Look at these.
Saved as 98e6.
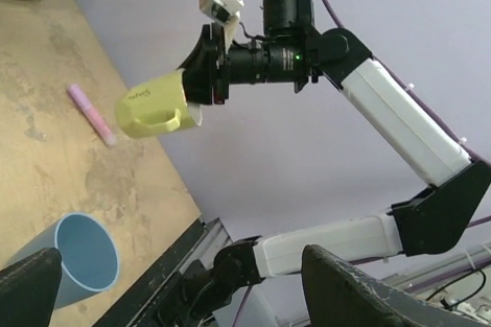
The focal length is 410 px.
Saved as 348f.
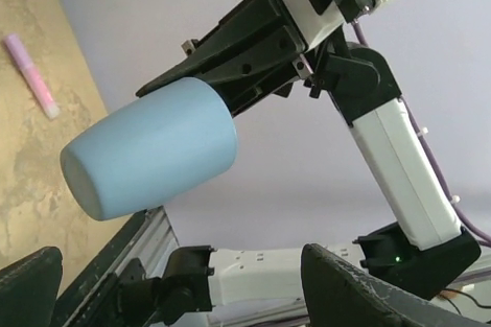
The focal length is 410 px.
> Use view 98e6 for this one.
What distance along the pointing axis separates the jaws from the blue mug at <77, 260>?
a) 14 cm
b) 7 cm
a)
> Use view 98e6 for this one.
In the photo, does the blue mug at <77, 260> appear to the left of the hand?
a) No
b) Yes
b)
